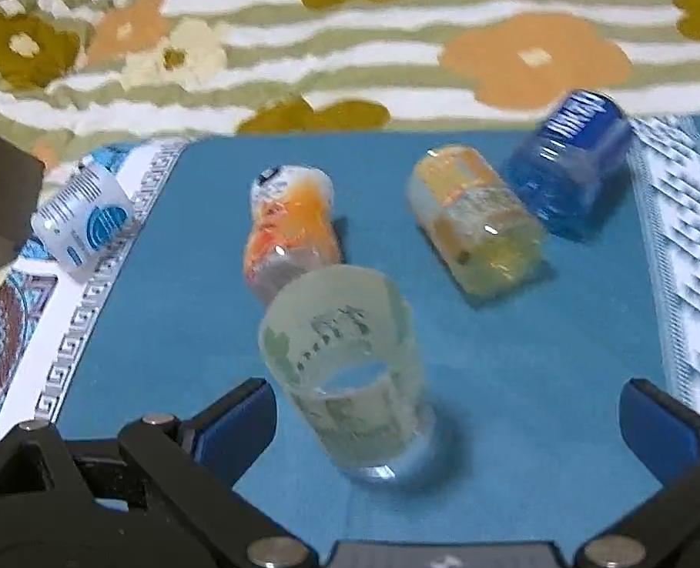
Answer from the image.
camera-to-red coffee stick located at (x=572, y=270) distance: not in the image
the point at (x=463, y=427) distance from viewpoint: 0.295 meters
measured depth of the blue mat located at (x=552, y=331): 0.317 meters
